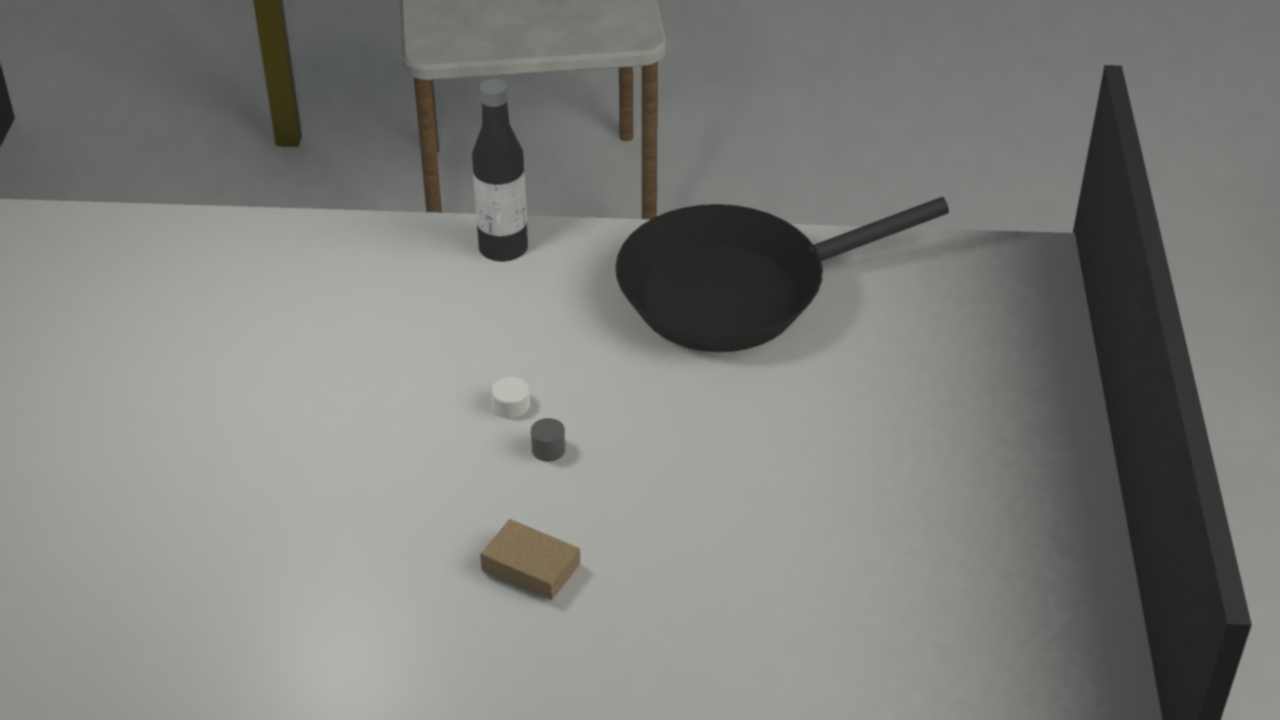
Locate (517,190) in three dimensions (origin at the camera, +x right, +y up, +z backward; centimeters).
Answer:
(-14.3, 19.7, -227.3)

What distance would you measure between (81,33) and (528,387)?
2.345 meters

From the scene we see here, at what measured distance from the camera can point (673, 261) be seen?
2327mm

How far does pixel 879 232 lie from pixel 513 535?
0.611 m

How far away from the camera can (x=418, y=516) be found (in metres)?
2.026

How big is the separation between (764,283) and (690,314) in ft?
0.342

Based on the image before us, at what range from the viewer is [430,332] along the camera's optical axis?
223.9 centimetres

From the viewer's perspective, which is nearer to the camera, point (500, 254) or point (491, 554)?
point (491, 554)

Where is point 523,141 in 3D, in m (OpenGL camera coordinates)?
(-0.228, 0.428, -3.820)

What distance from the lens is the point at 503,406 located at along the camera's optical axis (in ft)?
6.964

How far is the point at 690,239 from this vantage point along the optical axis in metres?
2.345

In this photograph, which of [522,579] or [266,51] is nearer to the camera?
[522,579]

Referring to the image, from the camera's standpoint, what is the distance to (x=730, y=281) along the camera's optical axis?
2299 mm

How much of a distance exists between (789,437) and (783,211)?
1589mm

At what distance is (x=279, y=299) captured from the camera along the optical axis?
89.84 inches

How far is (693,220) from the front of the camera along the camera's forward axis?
2.341 meters

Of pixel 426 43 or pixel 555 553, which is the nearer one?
pixel 555 553
